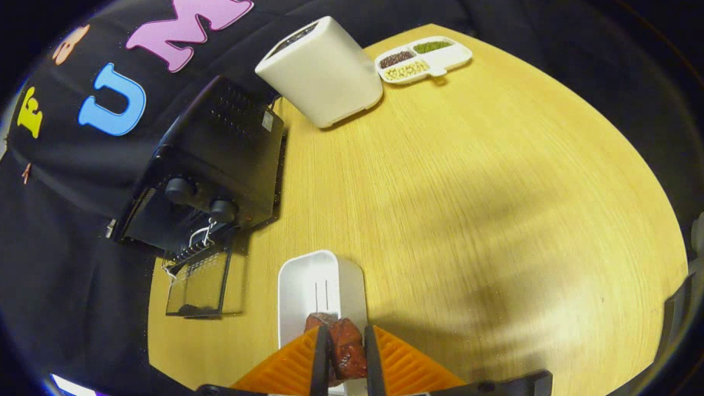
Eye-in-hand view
In the depth comparison of the surface at (428, 237) and the surface at (158, 241), the closer one is the surface at (428, 237).
In the depth comparison of the surface at (498, 241) and the surface at (370, 216), the closer one is the surface at (498, 241).
In the depth comparison of the surface at (229, 71) and the surface at (305, 208), the closer one is the surface at (305, 208).
